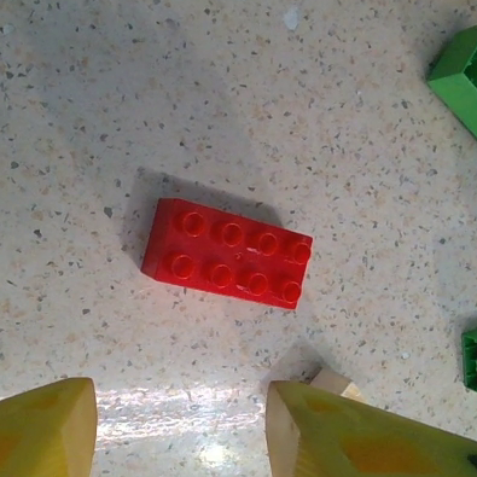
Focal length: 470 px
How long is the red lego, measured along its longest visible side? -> About 66 mm
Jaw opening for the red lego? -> About 31 mm
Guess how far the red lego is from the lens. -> About 182 mm
